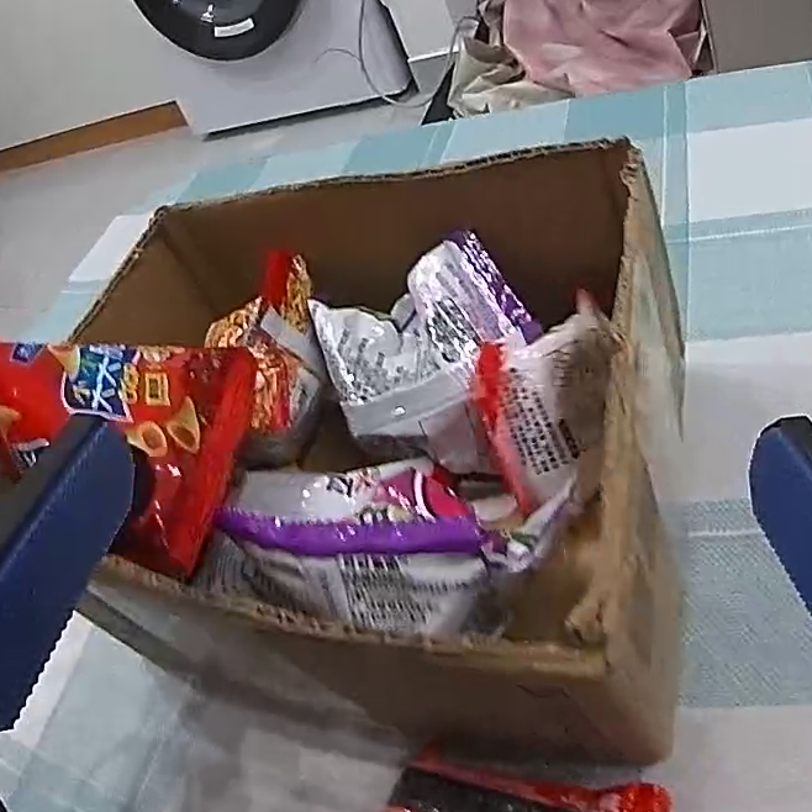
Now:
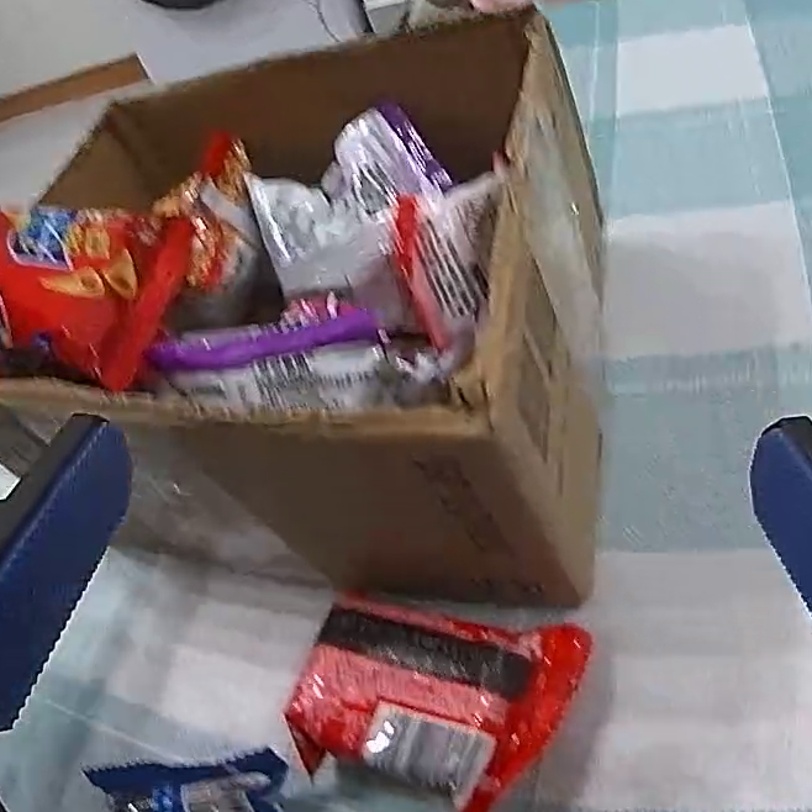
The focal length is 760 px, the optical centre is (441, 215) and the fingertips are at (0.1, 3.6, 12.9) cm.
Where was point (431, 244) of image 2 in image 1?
[515, 396]
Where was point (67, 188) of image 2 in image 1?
[116, 303]
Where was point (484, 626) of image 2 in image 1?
[563, 788]
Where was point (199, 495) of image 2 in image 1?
[272, 666]
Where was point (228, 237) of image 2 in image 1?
[291, 368]
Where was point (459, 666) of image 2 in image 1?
out of view
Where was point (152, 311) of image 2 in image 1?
[218, 465]
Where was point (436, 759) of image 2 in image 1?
out of view
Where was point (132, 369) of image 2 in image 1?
[200, 534]
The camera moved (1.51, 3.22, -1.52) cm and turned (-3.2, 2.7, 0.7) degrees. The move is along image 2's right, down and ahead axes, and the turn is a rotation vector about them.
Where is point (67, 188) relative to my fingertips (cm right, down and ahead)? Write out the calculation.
Match in image 1: (116, 303)
Lens distortion: too large to triangulate
Depth by eye ≈ 28.1 cm
Right of the camera ≈ -15.2 cm
Down from the camera ≈ -1.1 cm
From the fingertips = (right, down, depth) - fingertips = (-15.2, -1.1, 28.1) - (0.1, 3.6, 12.9) = (-15.3, -4.7, 15.2) cm
Between the fingers? no
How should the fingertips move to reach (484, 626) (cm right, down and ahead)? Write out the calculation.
Match in image 1: (563, 788)
Lens distortion: too large to triangulate
Depth by eye ≈ 17.9 cm
Right of the camera ≈ 1.1 cm
Down from the camera ≈ 10.8 cm
From the fingertips = (right, down, depth) - fingertips = (1.1, 10.8, 17.9) - (0.1, 3.6, 12.9) = (1.0, 7.2, 5.0) cm
Between the fingers? no
